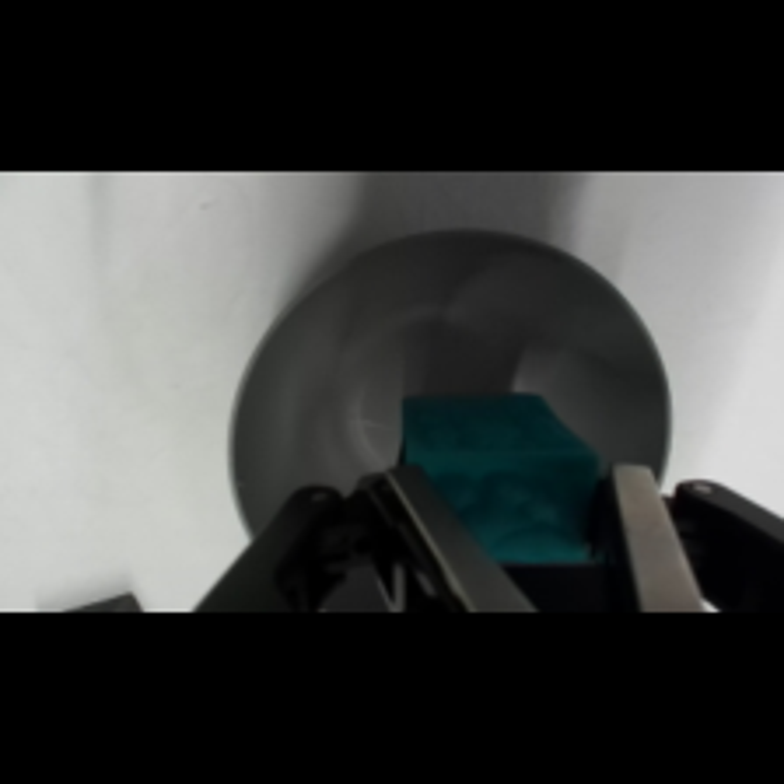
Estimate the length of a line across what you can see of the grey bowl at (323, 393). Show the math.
Physical size ≈ 15.9 cm
Opposite edges: (240, 395), (653, 342)
Size in pixels = √((653 - 240)² + (395 - 342)²) = 416 px
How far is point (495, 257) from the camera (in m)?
0.168
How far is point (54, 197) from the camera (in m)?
0.187
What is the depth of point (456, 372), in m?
0.218
